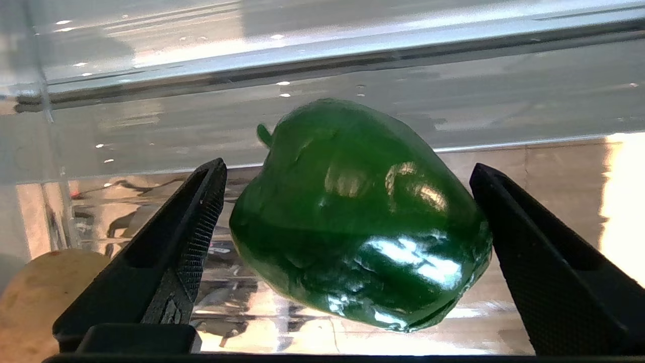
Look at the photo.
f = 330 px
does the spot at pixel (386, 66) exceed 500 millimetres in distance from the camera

no

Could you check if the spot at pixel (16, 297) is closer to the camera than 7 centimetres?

no

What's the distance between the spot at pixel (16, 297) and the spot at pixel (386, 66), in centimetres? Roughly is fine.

24 centimetres

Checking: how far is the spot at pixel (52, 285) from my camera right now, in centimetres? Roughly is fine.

16 centimetres

